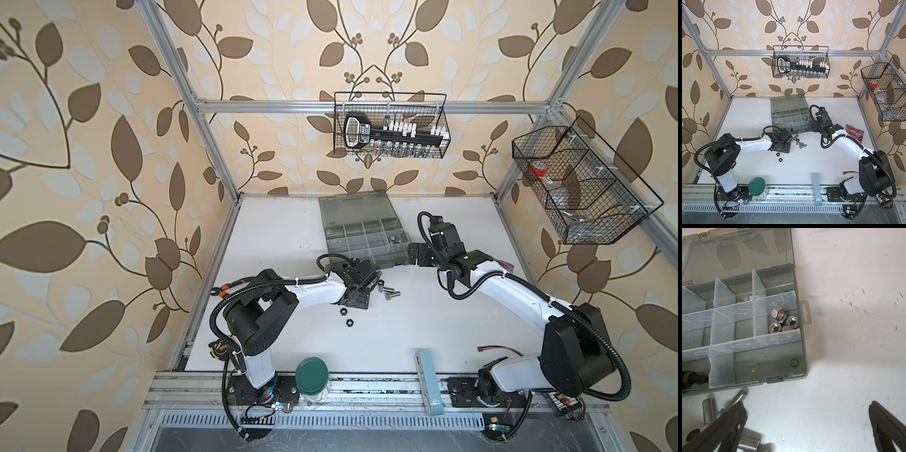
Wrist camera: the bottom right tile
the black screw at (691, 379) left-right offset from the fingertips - left: 22 centimeters
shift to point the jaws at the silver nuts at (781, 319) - left: 5 centimeters, then up: 1 centimeter
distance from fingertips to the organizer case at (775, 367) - 15 centimeters
